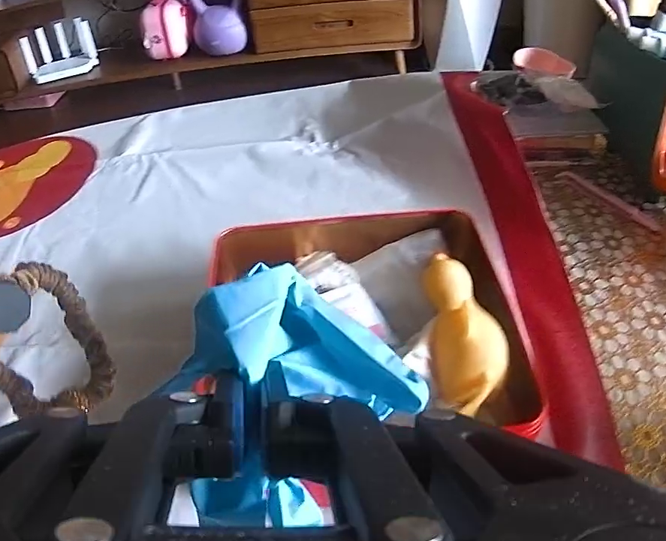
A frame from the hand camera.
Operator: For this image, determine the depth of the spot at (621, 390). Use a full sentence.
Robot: The distance from the camera to the spot at (621, 390) comes out to 0.340 m.
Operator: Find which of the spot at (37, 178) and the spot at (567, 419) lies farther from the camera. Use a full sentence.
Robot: When the spot at (37, 178) and the spot at (567, 419) are compared by camera distance, the farther is the spot at (37, 178).
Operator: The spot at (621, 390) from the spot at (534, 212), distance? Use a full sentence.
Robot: Between the spot at (621, 390) and the spot at (534, 212), the distance is 0.162 m.
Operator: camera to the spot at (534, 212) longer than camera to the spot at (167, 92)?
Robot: No
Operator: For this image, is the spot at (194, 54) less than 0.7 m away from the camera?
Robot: No
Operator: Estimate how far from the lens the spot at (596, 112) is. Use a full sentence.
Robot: By my estimate, the spot at (596, 112) is 0.507 m from the camera.
